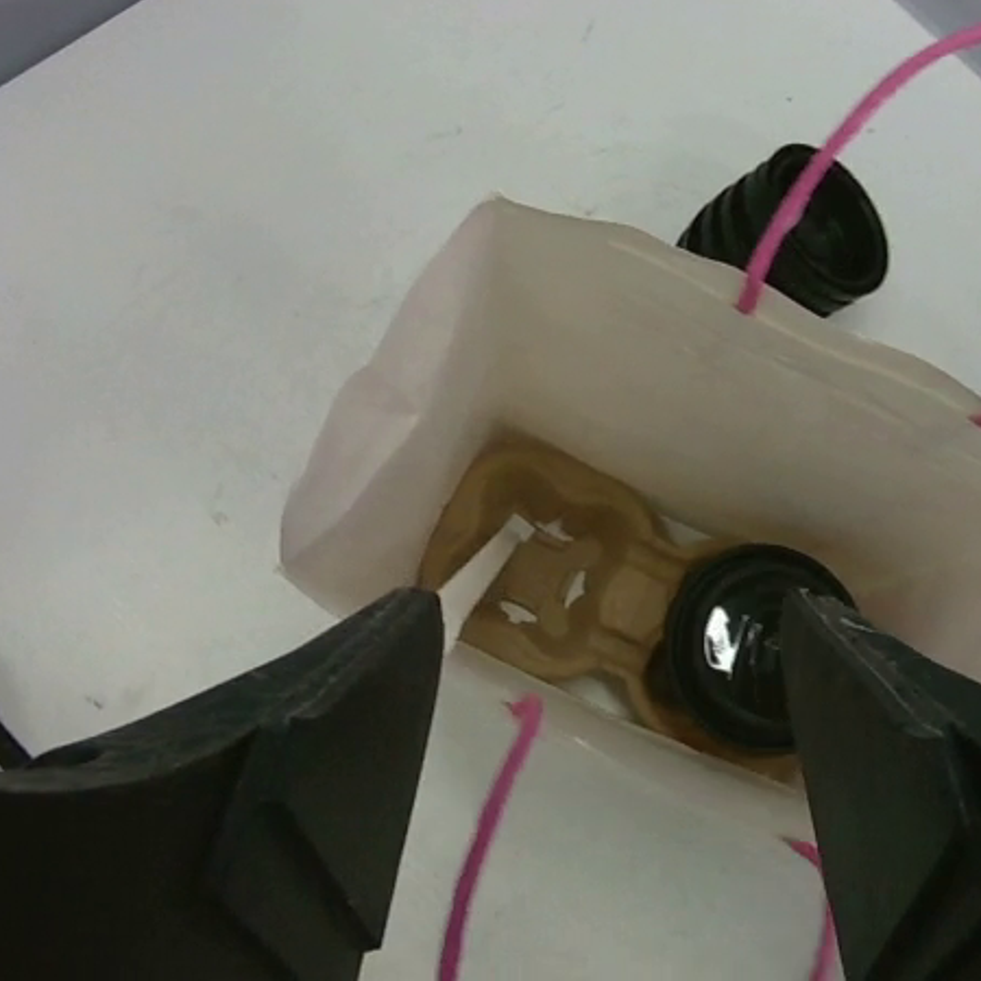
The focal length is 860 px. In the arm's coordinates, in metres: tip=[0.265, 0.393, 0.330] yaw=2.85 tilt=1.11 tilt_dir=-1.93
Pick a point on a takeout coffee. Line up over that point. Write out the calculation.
Takeout coffee: pixel (742, 644)
Spot straight below the gripper: (522, 629)
Gap right in the image ≈ 0.086 m
Gap up in the image ≈ -0.010 m
Image right, in the arm's axes = (cos(yaw), sin(yaw)) = (cos(2.85), sin(2.85)) = (-0.958, 0.287)
Image up, in the arm's axes = (-sin(yaw), cos(yaw)) = (-0.287, -0.958)
Move = gap right × image right + gap up × image up = 0.086 × (-0.958, 0.287) + (-0.010) × (-0.287, -0.958) = (-0.080, 0.034) m
New position = tip + move = (0.265, 0.393) + (-0.080, 0.034) = (0.185, 0.427) m
Distance to move = √((-0.080)² + 0.034²) = 0.087 m
Lined up already (within 0.02 m)? 0.087 ≥ 0.02, so no
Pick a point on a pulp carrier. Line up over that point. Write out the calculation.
Pulp carrier: pixel (563, 567)
Spot straight below the gripper: (522, 629)
Gap right in the image ≈ 0.020 m
Gap up in the image ≈ 0.031 m
Image right, in the arm's axes = (cos(yaw), sin(yaw)) = (cos(2.85), sin(2.85)) = (-0.958, 0.287)
Image up, in the arm's axes = (-sin(yaw), cos(yaw)) = (-0.287, -0.958)
Move = gap right × image right + gap up × image up = 0.020 × (-0.958, 0.287) + 0.031 × (-0.287, -0.958) = (-0.028, -0.024) m
New position = tip + move = (0.265, 0.393) + (-0.028, -0.024) = (0.237, 0.369) m
Distance to move = √((-0.028)² + (-0.024)²) = 0.037 m
Lined up already (within 0.02 m)? 0.037 ≥ 0.02, so no
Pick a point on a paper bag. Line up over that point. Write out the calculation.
Paper bag: pixel (879, 458)
Spot straight below the gripper: (522, 629)
Gap right in the image ≈ 0.109 m
Gap up in the image ≈ 0.048 m
Image right, in the arm's axes = (cos(yaw), sin(yaw)) = (cos(2.85), sin(2.85)) = (-0.958, 0.287)
Image up, in the arm's axes = (-sin(yaw), cos(yaw)) = (-0.287, -0.958)
Move = gap right × image right + gap up × image up = 0.109 × (-0.958, 0.287) + 0.048 × (-0.287, -0.958) = (-0.118, -0.015) m
New position = tip + move = (0.265, 0.393) + (-0.118, -0.015) = (0.147, 0.378) m
Distance to move = √((-0.118)² + (-0.015)²) = 0.119 m
Lined up already (within 0.02 m)? 0.119 ≥ 0.02, so no
